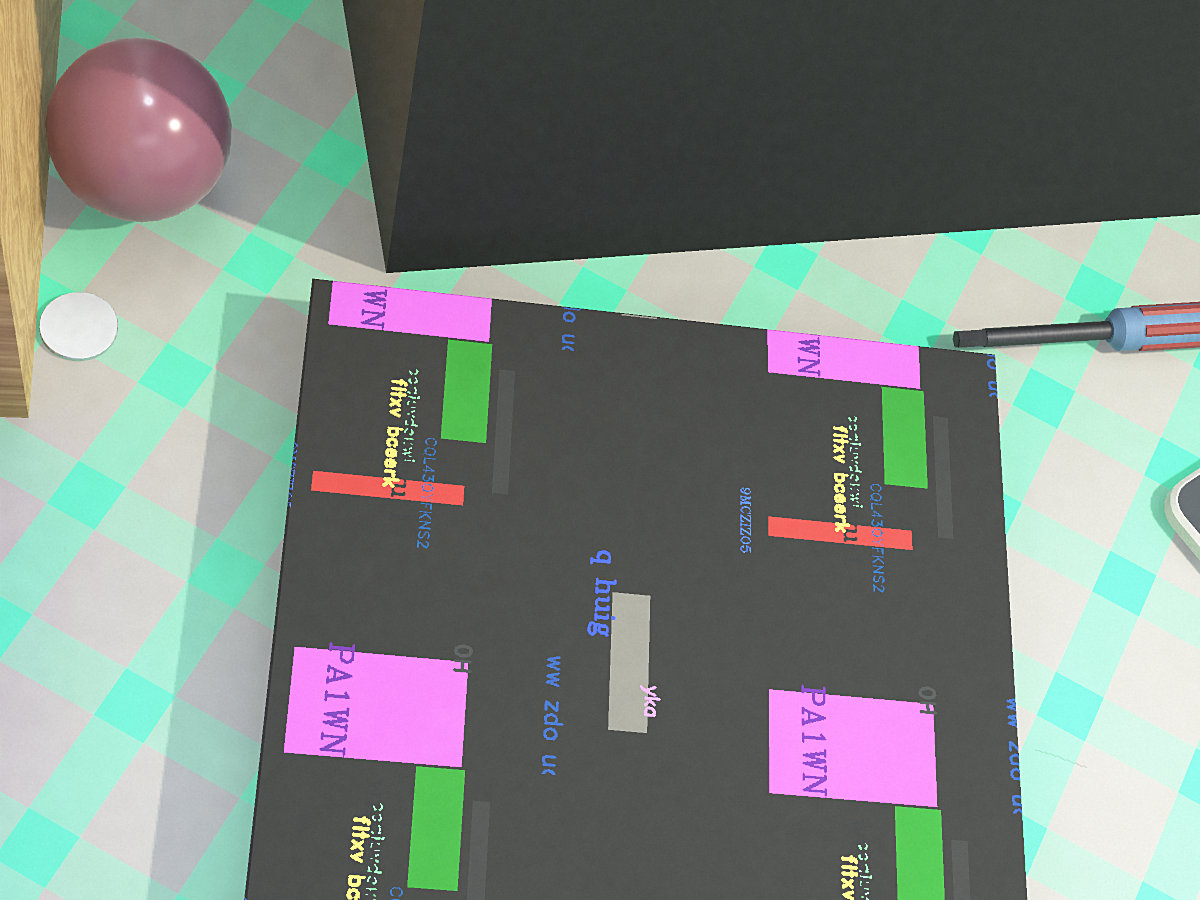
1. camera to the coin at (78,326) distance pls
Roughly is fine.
0.67 m
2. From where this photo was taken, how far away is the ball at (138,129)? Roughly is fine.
0.65 m
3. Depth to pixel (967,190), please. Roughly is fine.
0.72 m
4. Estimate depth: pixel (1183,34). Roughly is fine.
0.66 m
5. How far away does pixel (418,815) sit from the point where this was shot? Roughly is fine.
0.59 m
